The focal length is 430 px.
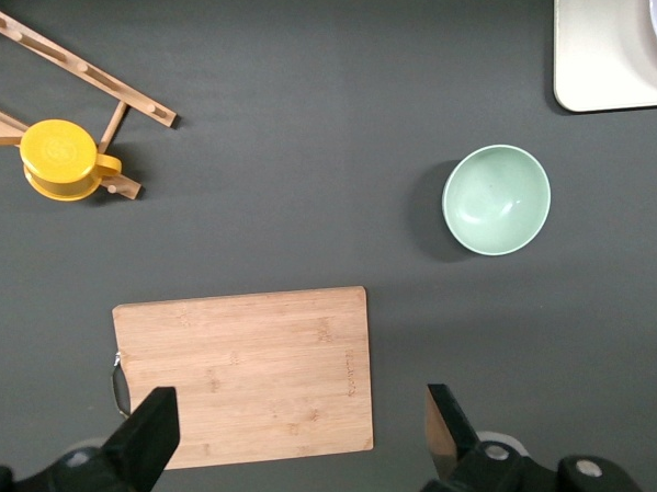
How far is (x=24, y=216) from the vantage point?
1.780 feet

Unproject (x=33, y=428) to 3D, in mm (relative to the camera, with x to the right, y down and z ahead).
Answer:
(-410, 255, 584)

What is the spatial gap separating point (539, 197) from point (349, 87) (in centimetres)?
27.9

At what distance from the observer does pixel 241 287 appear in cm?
57.3

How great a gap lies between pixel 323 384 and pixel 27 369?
402mm

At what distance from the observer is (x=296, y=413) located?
0.595 meters

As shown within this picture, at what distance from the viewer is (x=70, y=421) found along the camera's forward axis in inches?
23.05

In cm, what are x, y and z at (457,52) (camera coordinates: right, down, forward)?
(16.7, -25.0, 54.6)

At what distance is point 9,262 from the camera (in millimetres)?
549

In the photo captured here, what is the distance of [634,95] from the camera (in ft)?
1.850

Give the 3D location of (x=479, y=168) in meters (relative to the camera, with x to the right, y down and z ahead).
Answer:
(0.199, -0.103, 0.559)

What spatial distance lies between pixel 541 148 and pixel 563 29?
0.497 ft

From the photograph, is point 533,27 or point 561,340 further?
point 561,340

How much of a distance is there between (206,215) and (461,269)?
0.352 m

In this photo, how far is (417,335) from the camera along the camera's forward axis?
1.961 feet

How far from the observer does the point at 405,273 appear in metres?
0.584

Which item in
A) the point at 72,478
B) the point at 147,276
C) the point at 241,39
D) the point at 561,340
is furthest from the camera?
the point at 561,340

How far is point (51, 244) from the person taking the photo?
550 mm

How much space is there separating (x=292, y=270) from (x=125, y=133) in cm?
27.4

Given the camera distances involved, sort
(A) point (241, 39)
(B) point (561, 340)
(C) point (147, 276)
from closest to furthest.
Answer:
(A) point (241, 39)
(C) point (147, 276)
(B) point (561, 340)

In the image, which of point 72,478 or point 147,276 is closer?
point 72,478

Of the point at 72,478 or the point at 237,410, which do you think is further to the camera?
the point at 237,410

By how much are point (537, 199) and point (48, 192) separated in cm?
58.4
